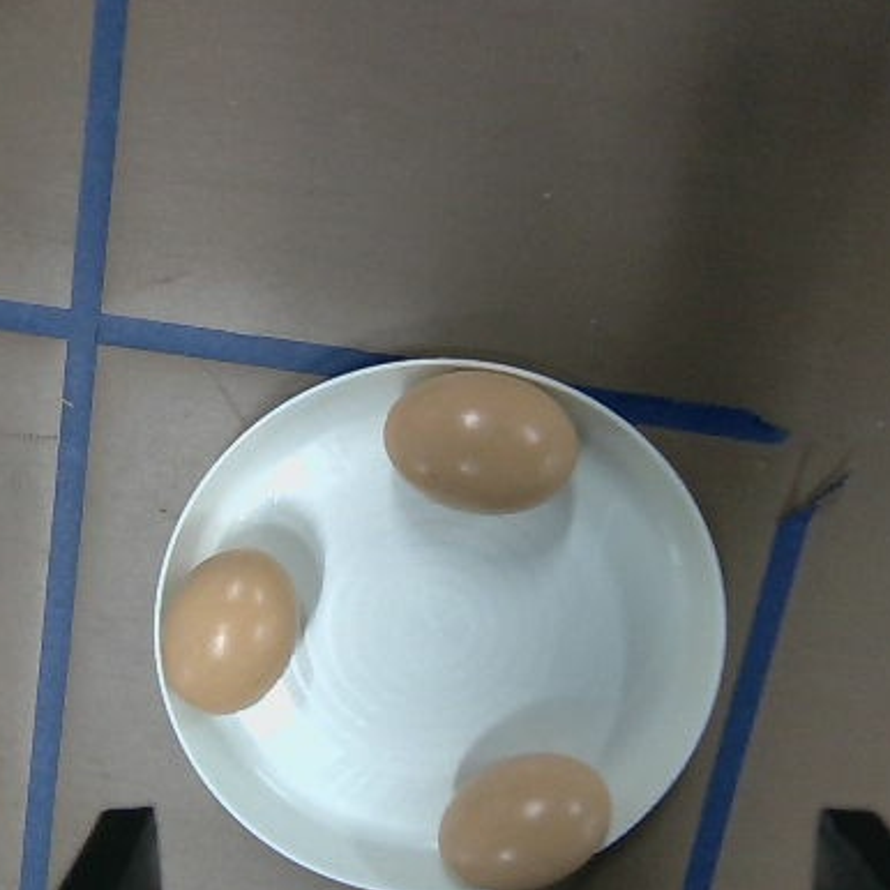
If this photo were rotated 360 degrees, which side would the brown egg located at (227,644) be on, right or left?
left
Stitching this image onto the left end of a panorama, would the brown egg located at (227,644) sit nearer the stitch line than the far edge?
no
